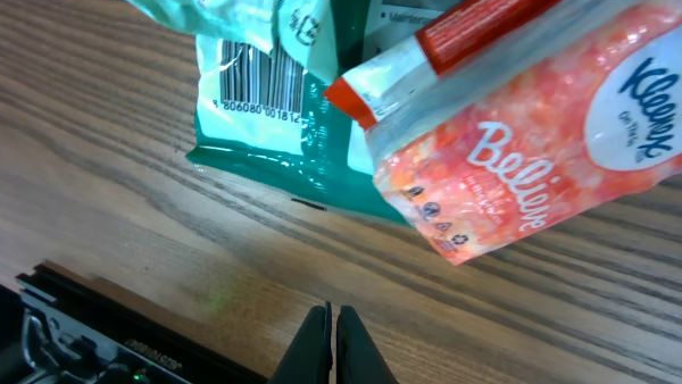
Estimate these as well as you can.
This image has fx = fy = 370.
- Which is closer to the camera if you compare point (281, 71) and point (38, 223)? Answer in a sentence.
- Point (281, 71) is in front.
- How far is point (269, 364) to point (577, 99)? Tell me briefly.
- approx 0.222 m
- Is point (269, 364) farther from the camera than point (434, 337), or is it the other way around? Tell me briefly.
- Looks like point (269, 364).
- Depth of point (177, 343) minus depth of point (577, 99)? Tell me briefly.
- Just about 0.173 m.
- How distant is point (38, 223) from point (177, 343)? Tell me briefly.
- Somewhere around 0.148 m.
- Has point (659, 123) got more than 0.04 m of space between it and the camera? Return a boolean.
- true
- Point (659, 123) is how far from point (281, 71)? Answer in a sentence.
- It's about 0.115 m.
